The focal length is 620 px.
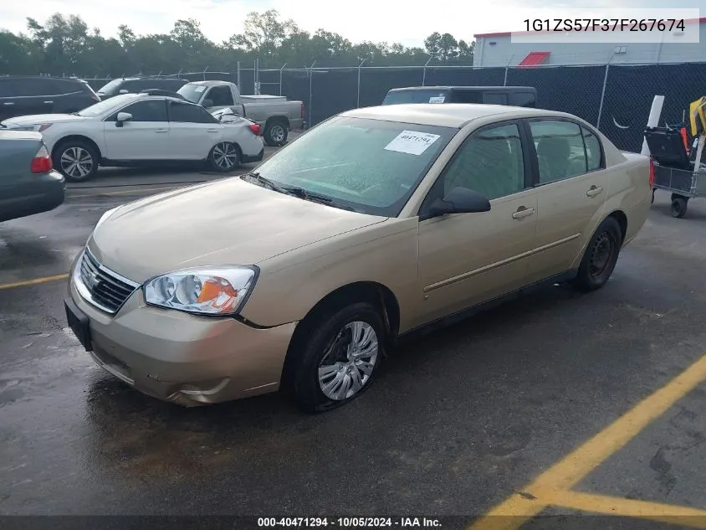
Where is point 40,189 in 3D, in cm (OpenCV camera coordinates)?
(-320, -77, 636)

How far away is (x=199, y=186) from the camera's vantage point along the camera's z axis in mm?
4473

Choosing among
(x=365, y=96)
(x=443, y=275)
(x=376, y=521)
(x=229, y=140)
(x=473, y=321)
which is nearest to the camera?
(x=376, y=521)

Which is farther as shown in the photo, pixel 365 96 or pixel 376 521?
pixel 365 96

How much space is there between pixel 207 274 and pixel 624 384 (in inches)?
106

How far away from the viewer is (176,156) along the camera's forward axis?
11705 mm

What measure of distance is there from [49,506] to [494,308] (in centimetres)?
334

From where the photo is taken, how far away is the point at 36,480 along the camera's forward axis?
9.44 ft

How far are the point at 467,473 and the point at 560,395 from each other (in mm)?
1058

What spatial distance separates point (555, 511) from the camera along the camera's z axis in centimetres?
280

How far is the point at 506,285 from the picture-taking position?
446 centimetres

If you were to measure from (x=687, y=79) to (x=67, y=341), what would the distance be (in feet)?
46.2

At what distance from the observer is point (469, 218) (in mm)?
3986

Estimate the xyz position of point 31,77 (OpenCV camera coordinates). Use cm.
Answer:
(-772, -450, 1490)

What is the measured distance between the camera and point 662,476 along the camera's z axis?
3040 mm

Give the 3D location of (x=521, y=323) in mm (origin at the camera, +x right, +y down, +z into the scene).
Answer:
(1330, 462, 4898)

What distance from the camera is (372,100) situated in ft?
68.2

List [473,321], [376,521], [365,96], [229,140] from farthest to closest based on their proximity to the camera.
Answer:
[365,96]
[229,140]
[473,321]
[376,521]

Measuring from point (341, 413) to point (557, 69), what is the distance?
15.0 meters

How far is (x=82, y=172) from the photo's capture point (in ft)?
34.7

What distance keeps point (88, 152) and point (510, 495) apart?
9783 mm

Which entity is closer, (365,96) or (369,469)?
(369,469)

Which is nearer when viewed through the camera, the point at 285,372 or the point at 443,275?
the point at 285,372
